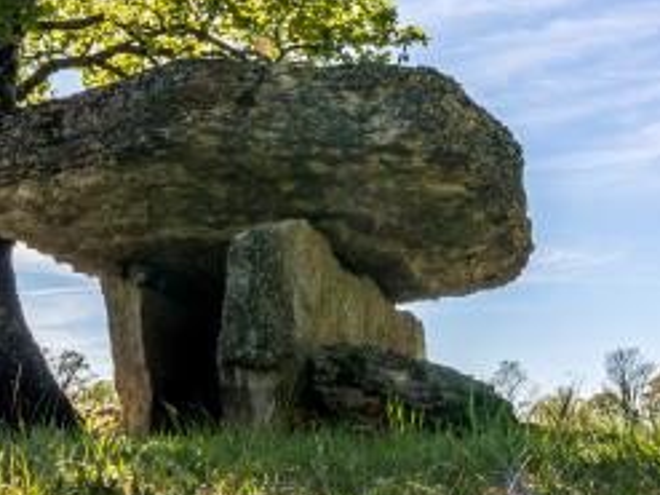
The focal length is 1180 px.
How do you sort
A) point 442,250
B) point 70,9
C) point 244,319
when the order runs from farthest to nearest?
point 70,9, point 442,250, point 244,319

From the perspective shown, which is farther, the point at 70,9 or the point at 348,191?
the point at 70,9

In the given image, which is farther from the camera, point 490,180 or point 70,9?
point 70,9

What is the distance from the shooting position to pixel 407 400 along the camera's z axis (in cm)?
1111

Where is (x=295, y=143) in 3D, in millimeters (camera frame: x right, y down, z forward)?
(-358, -1076, 12174)

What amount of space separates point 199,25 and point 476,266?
26.5 feet

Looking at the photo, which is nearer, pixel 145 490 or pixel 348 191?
pixel 145 490

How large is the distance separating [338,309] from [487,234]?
78.3 inches

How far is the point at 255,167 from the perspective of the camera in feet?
40.6

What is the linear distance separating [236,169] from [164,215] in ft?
3.90

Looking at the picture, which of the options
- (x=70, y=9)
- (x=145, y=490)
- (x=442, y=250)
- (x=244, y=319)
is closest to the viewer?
(x=145, y=490)

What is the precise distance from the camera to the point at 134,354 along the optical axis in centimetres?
1377

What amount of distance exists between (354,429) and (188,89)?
13.5 ft

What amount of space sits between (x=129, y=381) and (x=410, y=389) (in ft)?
13.4

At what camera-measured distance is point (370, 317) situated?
14026 mm

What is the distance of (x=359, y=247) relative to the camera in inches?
534

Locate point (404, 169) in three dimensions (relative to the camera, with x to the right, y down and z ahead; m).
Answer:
(0.79, -0.82, 12.43)

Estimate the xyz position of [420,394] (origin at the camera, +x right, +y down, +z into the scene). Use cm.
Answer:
(85, 138, 1120)

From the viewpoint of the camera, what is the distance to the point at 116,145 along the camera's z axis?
40.6ft

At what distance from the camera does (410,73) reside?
1253 centimetres

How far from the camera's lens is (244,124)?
12.1 meters

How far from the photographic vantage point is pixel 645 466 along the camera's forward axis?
15.2 feet

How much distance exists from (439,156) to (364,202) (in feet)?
3.29
